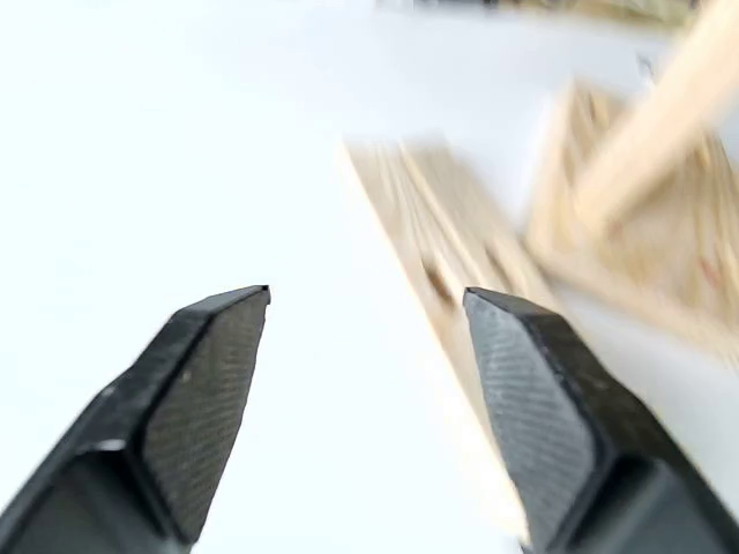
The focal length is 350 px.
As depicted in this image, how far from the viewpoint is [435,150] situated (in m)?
0.247

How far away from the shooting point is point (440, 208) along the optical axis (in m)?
0.219

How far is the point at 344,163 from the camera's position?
22.5 centimetres

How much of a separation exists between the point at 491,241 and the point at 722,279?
0.158m

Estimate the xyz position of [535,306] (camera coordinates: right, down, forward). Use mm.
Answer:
(37, 4, 77)

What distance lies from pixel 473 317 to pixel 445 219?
0.133 meters

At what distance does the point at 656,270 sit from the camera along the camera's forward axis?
22.1 cm

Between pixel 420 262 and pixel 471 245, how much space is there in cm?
3.7

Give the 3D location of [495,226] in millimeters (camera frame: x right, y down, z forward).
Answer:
(81, -39, 220)

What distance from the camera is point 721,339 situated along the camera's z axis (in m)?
0.207

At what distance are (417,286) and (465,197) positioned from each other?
0.082 metres

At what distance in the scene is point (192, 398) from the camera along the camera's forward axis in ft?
0.201

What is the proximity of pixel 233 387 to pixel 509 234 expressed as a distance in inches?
7.59

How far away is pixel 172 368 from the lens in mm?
59

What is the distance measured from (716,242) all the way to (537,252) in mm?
140

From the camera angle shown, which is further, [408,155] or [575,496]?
[408,155]

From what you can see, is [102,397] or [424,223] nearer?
[102,397]

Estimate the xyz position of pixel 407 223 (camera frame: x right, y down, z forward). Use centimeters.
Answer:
(2.3, -3.9, 20.6)

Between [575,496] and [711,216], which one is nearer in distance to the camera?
[575,496]

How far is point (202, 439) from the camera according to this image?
2.54 inches

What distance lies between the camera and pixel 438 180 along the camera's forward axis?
23.1 centimetres
